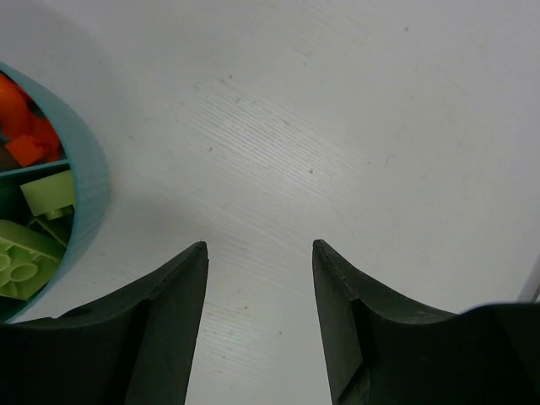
(1) How distant is the dish at (x=89, y=190) from the gripper fingertips?
Solution: Around 0.101 m to the dish at (x=89, y=190).
